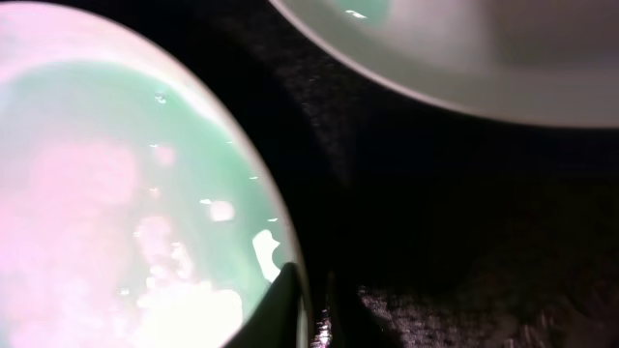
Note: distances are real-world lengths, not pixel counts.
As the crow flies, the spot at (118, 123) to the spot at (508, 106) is 0.128 m.
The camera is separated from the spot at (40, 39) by 0.116 m.
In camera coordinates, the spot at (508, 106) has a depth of 0.084 m.
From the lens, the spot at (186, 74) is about 0.107 m away.
